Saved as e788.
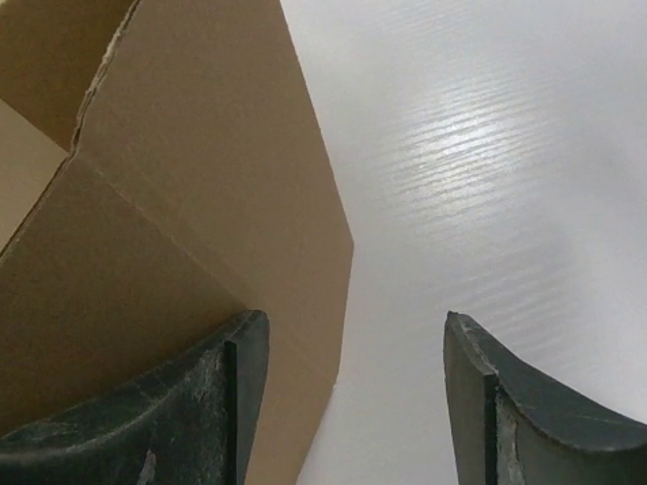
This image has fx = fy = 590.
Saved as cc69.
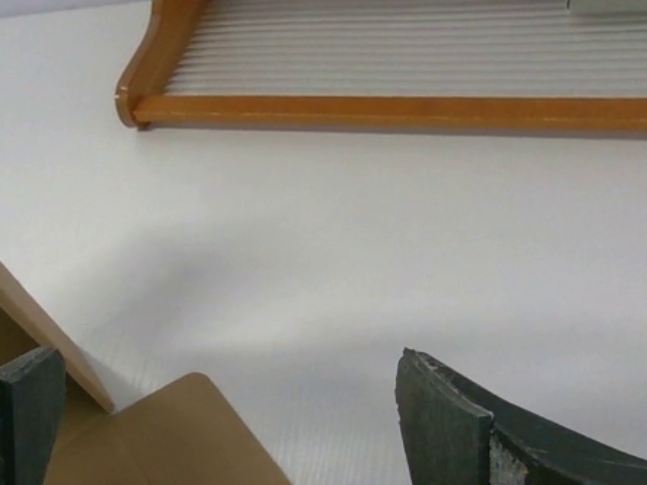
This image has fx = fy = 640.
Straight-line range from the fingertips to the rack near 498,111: 12.6 inches.
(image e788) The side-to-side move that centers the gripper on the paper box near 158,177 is 1.2 inches to the left.
